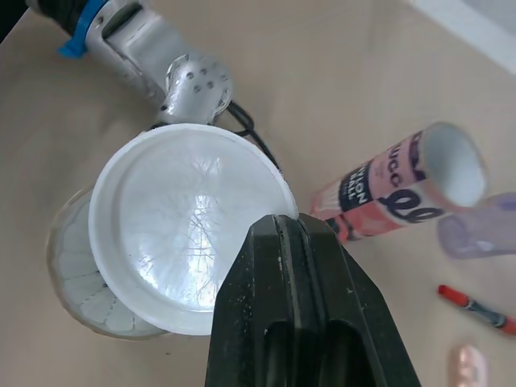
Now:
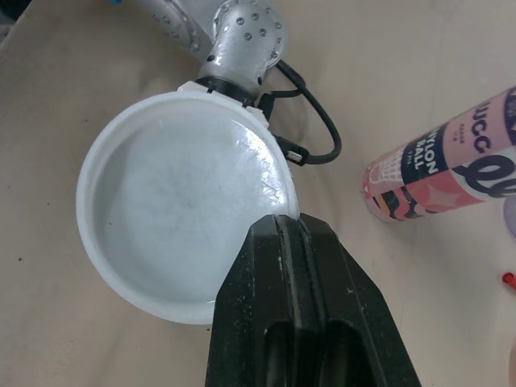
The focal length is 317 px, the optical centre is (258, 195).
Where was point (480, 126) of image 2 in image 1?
[394, 164]
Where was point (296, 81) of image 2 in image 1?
[245, 122]
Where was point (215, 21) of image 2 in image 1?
[168, 75]
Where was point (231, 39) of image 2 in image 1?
[182, 92]
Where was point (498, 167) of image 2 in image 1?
[409, 199]
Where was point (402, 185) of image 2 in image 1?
[340, 212]
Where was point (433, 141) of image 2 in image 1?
[362, 175]
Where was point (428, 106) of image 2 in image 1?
[367, 139]
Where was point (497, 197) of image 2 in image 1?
[414, 222]
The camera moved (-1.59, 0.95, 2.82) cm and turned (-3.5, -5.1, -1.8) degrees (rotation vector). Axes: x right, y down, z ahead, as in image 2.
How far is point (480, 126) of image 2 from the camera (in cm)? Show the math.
In image 1: (394, 164)
Lens distortion: small
With the camera's turn undone = (394, 164) rotated by (3.5, 5.1, 1.8) degrees = (431, 147)
Disparity in x = 431 - 480 = -49 px
Pixels from centre = 431 - 258 = 173 px
Depth = (focal length * move right - pixels from centre * move ahead) / disparity = (317 * (-1.59) - 173 * 2.82) / (-49) = (-504.03 - 487.86) / (-49) = -991.89 / (-49) = 20.2 cm
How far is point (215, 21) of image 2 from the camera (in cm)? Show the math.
In image 1: (168, 75)
Lens distortion: small
With the camera's turn undone = (168, 75) rotated by (3.5, 5.1, 1.8) degrees = (200, 53)
Disparity in y = 53 - 21 = 32 px
Pixels from centre = 53 - 195 = -142 px
Depth = (focal length * move down - pixels from centre * move ahead) / disparity = (317 * 0.95 - (-142) * 2.82) / 32 = (301.15 - (-400.44)) / 32 = 701.59 / 32 = 21.9 cm
